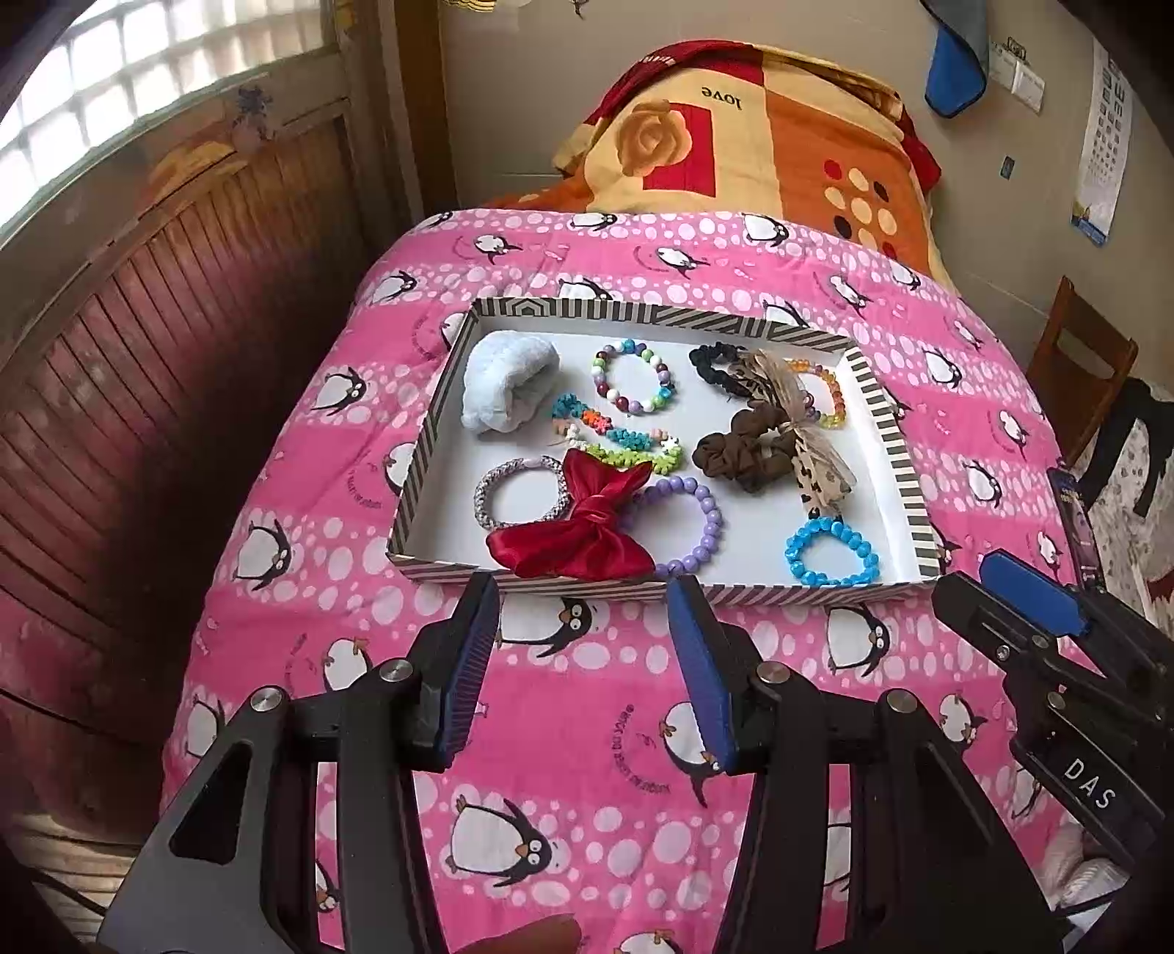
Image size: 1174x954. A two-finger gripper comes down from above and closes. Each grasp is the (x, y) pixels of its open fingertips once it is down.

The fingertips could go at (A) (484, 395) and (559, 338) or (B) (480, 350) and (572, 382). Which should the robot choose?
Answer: B

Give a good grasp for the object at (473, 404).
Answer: [[459, 379], [548, 398]]

